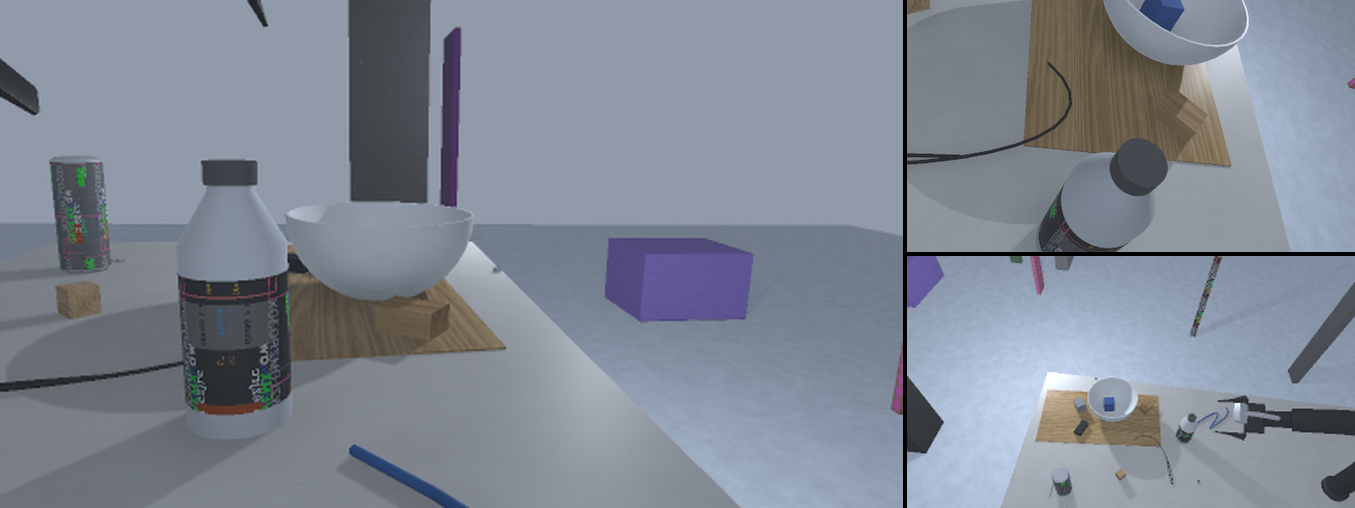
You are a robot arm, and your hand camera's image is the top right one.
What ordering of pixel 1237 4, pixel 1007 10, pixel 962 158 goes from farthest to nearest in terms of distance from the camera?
pixel 1237 4
pixel 1007 10
pixel 962 158

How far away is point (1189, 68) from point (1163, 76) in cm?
5.1

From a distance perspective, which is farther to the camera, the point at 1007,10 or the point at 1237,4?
the point at 1237,4

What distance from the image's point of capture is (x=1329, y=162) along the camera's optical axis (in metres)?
1.525

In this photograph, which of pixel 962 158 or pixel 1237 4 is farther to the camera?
pixel 1237 4

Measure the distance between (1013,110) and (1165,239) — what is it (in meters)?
0.199

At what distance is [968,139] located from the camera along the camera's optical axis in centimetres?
32.8

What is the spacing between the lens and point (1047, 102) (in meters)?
0.380

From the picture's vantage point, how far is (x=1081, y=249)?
237mm

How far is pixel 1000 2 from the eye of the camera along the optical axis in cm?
43.2

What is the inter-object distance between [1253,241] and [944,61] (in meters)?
0.373

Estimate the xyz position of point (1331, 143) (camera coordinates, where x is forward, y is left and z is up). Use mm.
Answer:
(1604, -912, -80)

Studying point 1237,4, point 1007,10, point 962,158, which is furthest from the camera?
point 1237,4

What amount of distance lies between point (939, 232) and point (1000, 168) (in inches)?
2.78

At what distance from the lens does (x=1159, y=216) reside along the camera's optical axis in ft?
1.187

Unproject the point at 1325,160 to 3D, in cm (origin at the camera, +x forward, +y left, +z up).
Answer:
(152.2, -84.0, -14.8)

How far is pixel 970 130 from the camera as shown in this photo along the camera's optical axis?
33.3 centimetres

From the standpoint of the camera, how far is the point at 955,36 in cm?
38.2

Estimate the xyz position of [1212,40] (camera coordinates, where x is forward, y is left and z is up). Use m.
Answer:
(0.502, -0.114, 0.119)

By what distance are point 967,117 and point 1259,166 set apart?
0.344 m

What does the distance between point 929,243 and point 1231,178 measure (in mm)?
314

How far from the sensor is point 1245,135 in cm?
47.7
